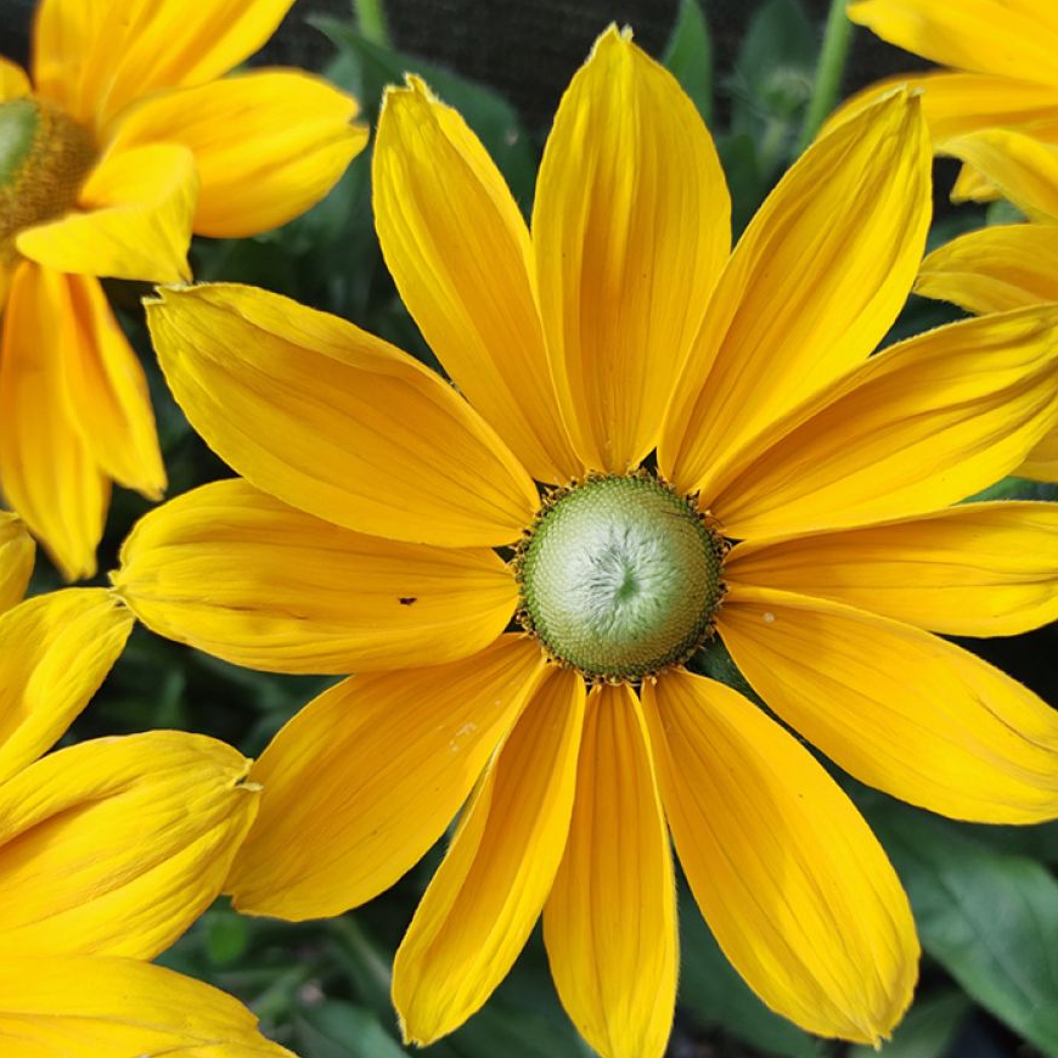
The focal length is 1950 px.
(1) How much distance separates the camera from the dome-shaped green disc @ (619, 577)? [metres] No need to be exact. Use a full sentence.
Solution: The estimated depth of the dome-shaped green disc @ (619, 577) from the camera is 0.20 metres.
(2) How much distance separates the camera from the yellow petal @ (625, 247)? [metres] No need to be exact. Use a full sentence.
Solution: The estimated depth of the yellow petal @ (625, 247) from the camera is 0.20 metres.
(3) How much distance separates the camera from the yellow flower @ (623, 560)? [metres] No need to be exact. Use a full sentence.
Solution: The estimated depth of the yellow flower @ (623, 560) from the camera is 0.20 metres.
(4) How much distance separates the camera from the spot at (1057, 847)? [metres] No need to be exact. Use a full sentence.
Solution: The estimated depth of the spot at (1057, 847) from the camera is 0.27 metres.
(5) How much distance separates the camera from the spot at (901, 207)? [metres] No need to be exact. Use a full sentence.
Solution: The estimated depth of the spot at (901, 207) from the camera is 0.19 metres.
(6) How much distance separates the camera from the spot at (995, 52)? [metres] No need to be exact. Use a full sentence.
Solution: The estimated depth of the spot at (995, 52) from the camera is 0.23 metres.
